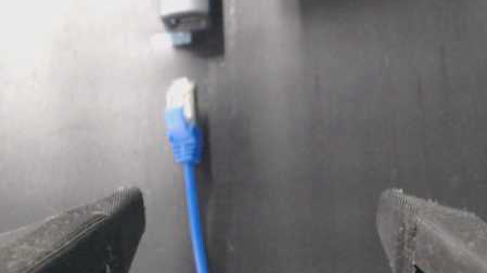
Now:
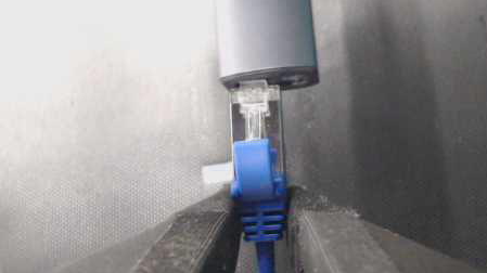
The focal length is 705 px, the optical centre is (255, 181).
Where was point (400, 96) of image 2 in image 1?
out of view
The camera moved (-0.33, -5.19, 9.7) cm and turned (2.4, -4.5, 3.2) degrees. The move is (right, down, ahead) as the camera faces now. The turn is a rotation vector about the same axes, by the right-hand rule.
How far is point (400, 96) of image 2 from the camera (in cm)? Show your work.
In image 1: out of view, so can't triangulate
Depth by eye ≈ 22.7 cm
